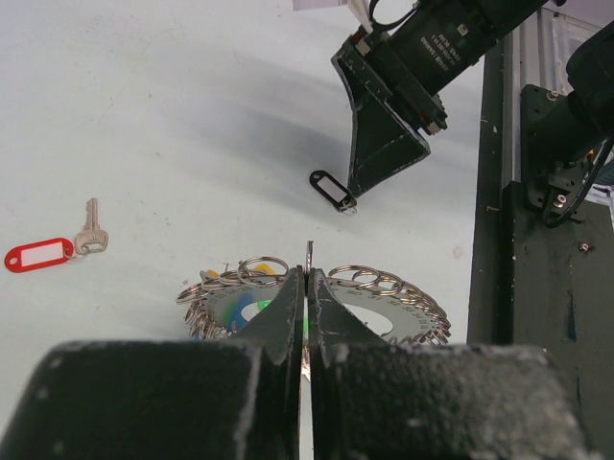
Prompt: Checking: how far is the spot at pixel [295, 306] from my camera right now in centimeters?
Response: Depth: 10.4 centimeters.

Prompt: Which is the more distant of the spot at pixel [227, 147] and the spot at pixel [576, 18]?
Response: The more distant is the spot at pixel [576, 18].

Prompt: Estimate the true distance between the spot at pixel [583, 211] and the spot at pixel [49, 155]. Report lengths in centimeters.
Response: The distance is about 55.2 centimeters.

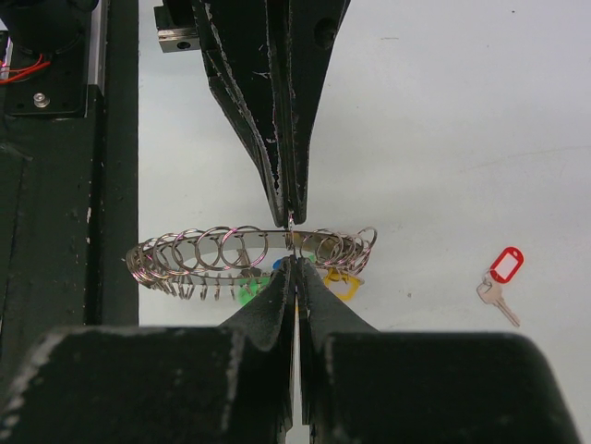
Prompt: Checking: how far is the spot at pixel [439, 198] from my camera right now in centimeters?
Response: Depth: 39.5 centimeters.

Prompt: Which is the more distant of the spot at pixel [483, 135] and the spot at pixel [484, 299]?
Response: The more distant is the spot at pixel [483, 135].

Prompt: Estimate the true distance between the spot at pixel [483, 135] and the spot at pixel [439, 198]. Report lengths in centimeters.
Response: The distance is about 11.6 centimeters.

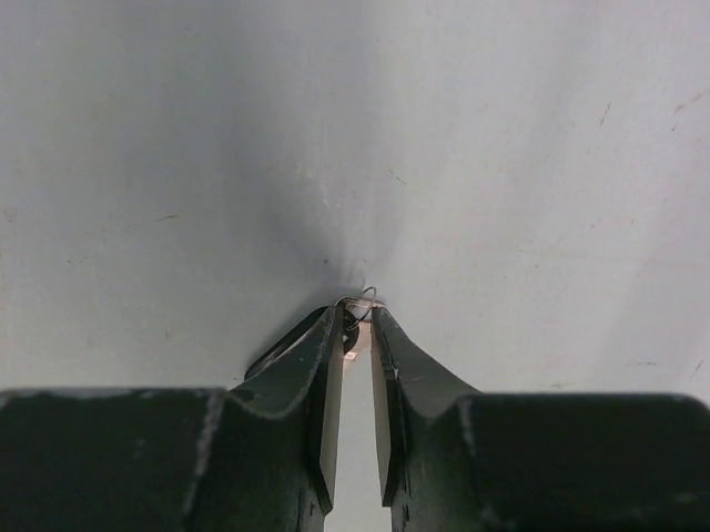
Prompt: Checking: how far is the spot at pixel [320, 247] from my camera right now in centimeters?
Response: Depth: 15.0 centimeters.

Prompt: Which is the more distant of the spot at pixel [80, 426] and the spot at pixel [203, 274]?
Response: The more distant is the spot at pixel [203, 274].

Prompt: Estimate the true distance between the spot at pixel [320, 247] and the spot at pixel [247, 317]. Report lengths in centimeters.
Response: The distance is about 3.5 centimeters.

